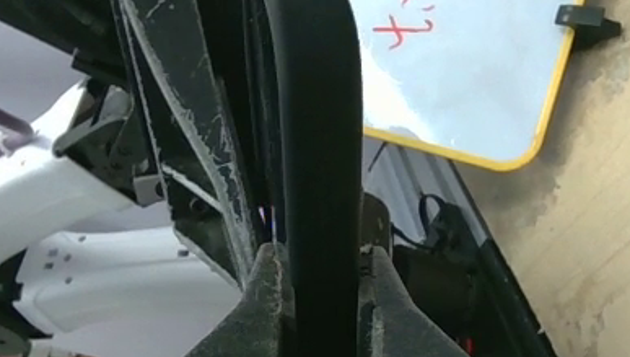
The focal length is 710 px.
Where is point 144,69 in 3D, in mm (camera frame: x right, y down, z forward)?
(-52, -33, 220)

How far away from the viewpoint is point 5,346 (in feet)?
1.675

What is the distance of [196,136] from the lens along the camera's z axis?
0.627 feet

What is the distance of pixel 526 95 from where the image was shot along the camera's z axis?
1.549 feet

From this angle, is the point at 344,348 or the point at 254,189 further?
the point at 254,189

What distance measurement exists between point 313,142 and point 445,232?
1.562 feet

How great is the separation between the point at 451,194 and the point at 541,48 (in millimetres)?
166

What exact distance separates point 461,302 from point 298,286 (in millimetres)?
397

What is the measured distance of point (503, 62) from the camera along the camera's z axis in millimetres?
480

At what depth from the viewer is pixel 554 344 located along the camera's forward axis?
420mm

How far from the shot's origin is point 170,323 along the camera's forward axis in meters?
1.010

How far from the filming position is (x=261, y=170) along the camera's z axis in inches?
7.35

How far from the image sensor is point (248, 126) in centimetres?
19.4

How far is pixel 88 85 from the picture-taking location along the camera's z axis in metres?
0.371

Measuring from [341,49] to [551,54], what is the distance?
1.347 ft

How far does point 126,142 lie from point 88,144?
22 mm

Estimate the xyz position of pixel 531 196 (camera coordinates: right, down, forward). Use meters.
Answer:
(0.152, 0.013, 0.492)

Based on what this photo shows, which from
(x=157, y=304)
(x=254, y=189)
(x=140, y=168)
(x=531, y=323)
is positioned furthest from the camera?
(x=157, y=304)

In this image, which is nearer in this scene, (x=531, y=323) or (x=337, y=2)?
(x=337, y=2)

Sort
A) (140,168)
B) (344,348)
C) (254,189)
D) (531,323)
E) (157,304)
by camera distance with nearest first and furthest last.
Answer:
(344,348) → (254,189) → (140,168) → (531,323) → (157,304)

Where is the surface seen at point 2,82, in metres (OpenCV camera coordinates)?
(-0.305, -0.093, 0.699)

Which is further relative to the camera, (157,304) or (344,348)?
(157,304)

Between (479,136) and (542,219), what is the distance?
7.0 cm
